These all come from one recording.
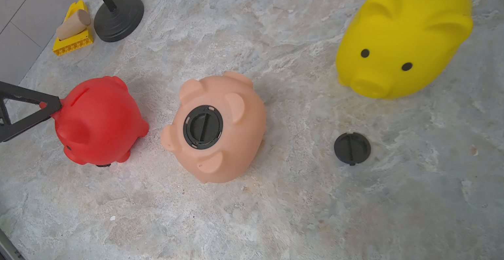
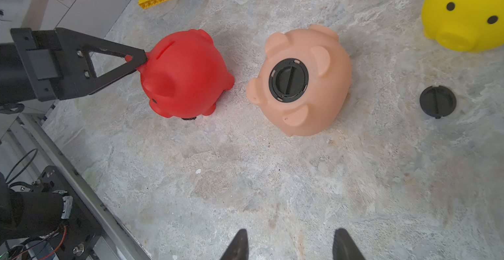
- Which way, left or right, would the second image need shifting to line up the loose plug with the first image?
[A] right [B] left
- [B] left
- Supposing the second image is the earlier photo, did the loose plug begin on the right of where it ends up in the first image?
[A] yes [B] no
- [A] yes
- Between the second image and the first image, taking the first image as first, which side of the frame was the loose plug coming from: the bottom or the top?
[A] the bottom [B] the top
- [A] the bottom
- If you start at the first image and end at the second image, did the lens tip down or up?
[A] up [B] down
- [B] down
